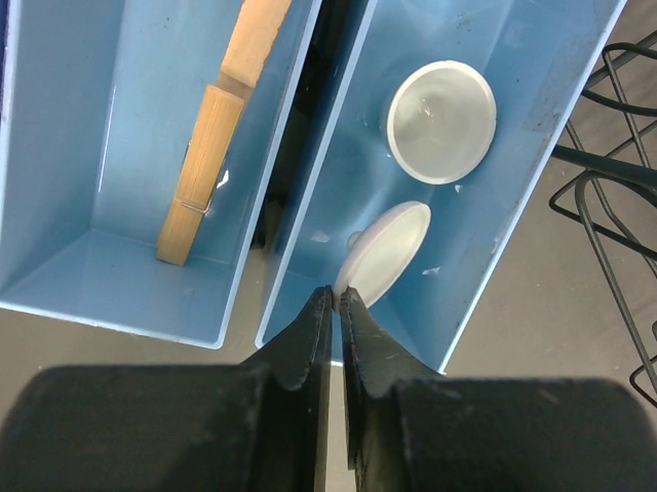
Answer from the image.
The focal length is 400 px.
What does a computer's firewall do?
Filters network traffic to block unwanted connections
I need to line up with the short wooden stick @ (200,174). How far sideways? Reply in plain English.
I'd say 5.1cm left.
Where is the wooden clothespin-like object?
It is inside the blue bin on the left.
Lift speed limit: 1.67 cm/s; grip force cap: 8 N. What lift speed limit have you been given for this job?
1.67 cm/s
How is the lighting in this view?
Bright enough, with some shiny reflections
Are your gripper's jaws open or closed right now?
They are nearly closed, pinching the rim of a white object.
